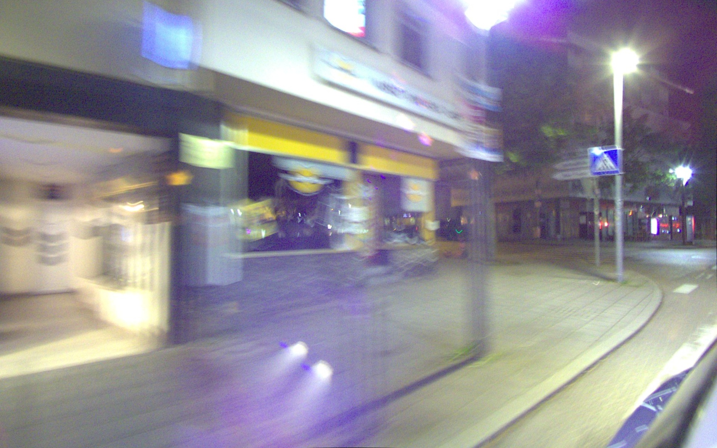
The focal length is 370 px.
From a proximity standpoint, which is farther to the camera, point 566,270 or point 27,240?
point 566,270

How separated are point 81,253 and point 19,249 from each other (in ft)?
4.01

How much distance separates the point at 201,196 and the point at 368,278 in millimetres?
3887

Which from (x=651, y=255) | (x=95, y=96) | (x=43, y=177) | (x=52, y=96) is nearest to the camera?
(x=52, y=96)

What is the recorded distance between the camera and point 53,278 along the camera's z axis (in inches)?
339

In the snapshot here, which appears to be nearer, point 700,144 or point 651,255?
point 651,255

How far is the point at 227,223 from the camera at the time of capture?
5037 millimetres

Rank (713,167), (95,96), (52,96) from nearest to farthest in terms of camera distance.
(52,96), (95,96), (713,167)

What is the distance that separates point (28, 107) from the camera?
3.48m

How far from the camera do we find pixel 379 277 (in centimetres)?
837

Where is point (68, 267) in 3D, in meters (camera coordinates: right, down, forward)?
(-6.75, 1.08, 8.78)

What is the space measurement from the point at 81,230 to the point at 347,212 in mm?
6642

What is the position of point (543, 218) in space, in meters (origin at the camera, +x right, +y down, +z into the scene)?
(15.75, -0.09, 30.71)

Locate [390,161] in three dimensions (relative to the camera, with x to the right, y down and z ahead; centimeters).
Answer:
(89, -135, 898)

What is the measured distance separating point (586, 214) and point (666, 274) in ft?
67.5

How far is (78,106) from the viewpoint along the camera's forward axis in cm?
370

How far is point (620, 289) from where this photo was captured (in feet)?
25.2

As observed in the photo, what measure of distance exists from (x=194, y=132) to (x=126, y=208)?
2.01 m

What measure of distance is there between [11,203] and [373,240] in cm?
809

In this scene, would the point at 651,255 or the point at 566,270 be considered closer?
the point at 566,270

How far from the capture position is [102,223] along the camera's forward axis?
6.28 metres

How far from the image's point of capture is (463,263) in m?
12.3

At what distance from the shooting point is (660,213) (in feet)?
111
